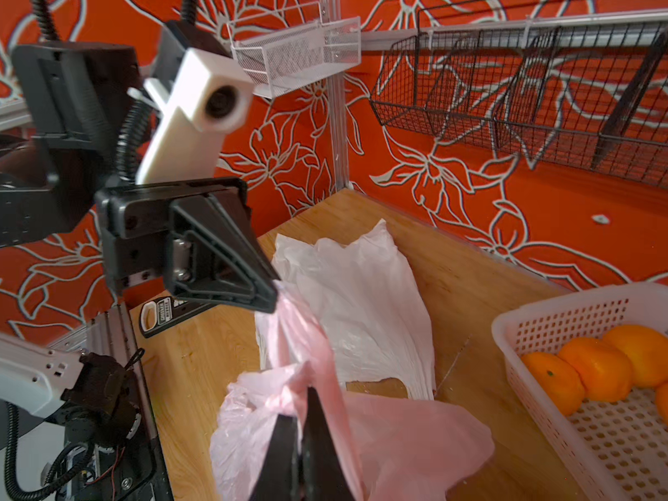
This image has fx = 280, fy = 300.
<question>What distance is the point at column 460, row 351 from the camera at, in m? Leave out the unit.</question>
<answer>0.512</answer>
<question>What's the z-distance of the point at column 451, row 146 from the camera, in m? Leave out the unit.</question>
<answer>0.664</answer>
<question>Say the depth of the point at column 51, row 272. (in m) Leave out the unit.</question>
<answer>0.526</answer>
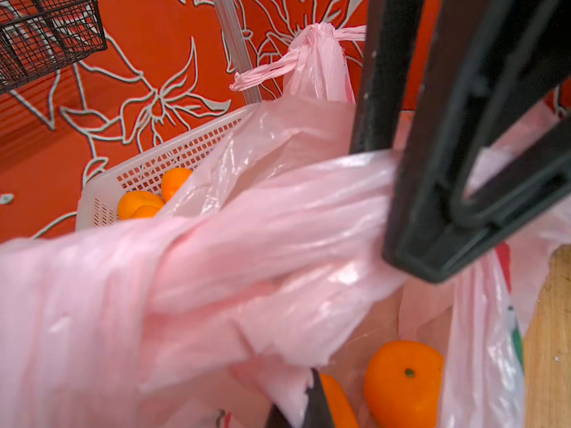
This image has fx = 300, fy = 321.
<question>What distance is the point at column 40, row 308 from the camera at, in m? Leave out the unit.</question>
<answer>0.063</answer>
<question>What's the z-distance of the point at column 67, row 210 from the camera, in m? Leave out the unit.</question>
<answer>0.567</answer>
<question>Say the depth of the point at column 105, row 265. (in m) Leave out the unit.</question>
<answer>0.065</answer>
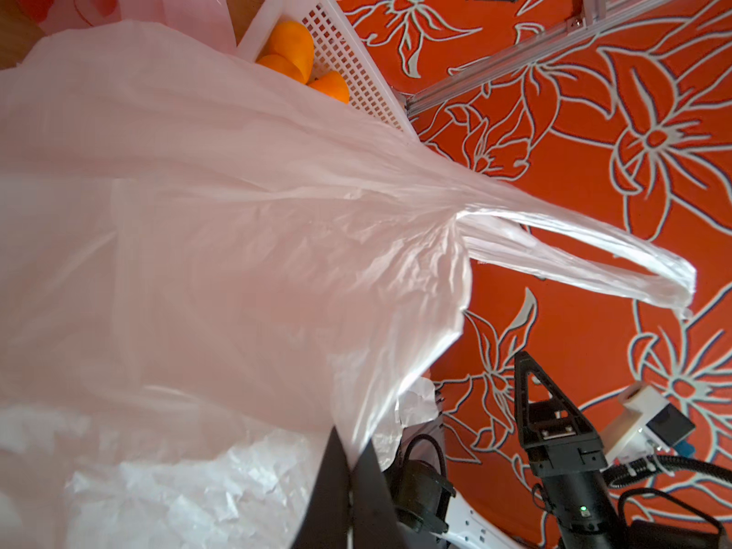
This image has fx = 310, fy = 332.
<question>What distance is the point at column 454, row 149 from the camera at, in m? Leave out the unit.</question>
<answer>0.794</answer>
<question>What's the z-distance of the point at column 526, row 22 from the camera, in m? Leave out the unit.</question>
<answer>0.605</answer>
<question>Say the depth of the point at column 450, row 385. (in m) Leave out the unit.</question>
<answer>0.819</answer>
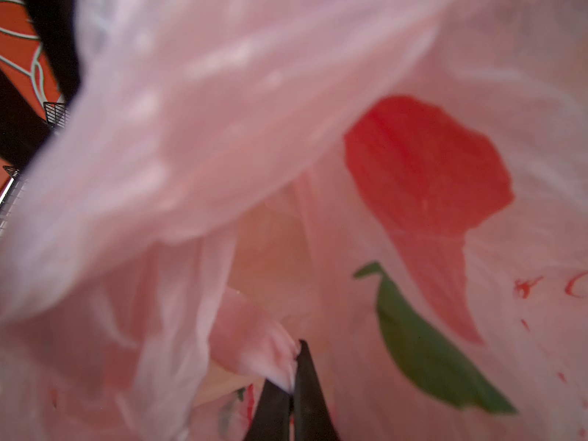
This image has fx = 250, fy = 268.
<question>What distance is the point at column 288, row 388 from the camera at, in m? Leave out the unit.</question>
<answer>0.075</answer>
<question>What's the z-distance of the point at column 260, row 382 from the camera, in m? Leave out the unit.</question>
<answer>0.094</answer>
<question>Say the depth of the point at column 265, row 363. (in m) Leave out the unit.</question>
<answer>0.071</answer>
